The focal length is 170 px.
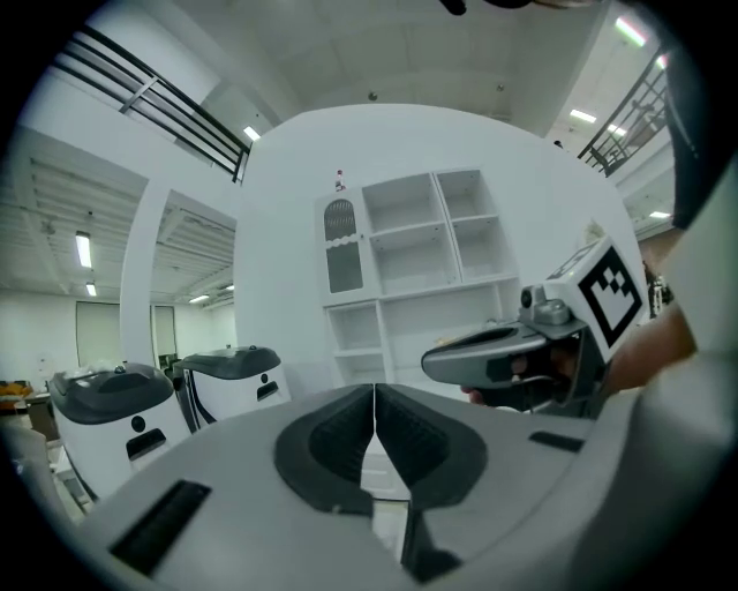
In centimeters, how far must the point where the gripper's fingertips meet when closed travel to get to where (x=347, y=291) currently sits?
76.5

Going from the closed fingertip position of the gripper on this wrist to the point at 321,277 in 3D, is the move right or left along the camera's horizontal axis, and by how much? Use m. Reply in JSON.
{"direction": "left", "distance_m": 0.271}

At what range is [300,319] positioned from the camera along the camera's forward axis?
1.218 meters

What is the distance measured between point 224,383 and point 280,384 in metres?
0.363

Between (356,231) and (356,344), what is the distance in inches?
26.98

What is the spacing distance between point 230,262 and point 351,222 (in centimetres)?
335.9

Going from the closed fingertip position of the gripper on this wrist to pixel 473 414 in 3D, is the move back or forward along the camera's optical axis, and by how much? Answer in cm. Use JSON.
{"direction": "back", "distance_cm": 5.2}

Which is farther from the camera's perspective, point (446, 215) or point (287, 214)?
point (287, 214)

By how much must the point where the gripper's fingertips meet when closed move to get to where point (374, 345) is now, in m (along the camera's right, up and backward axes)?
(0.016, -0.263, -0.952)

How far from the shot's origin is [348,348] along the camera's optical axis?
1.068 metres

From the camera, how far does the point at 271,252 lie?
4.398ft

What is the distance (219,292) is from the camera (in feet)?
13.171

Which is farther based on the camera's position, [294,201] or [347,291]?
[294,201]

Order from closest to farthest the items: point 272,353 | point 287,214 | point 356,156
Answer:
1. point 272,353
2. point 356,156
3. point 287,214

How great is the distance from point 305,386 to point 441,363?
133.3 cm

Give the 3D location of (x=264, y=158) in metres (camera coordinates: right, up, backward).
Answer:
(-1.248, 1.615, -1.548)

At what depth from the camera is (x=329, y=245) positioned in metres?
0.906

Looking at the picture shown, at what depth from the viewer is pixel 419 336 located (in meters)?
1.004

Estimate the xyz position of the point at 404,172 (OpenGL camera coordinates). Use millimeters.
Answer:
(233, 851, -1046)

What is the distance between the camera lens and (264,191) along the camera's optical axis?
4.762 feet

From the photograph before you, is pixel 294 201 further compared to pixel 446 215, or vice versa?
pixel 294 201

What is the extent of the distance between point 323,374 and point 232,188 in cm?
210.6

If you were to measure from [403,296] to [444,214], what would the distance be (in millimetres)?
464

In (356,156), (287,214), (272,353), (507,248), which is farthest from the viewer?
(287,214)

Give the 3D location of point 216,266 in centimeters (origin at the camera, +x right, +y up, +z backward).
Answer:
(-322.9, 61.5, -291.5)

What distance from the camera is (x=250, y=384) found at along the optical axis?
0.727m

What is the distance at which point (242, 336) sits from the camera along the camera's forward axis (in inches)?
54.02
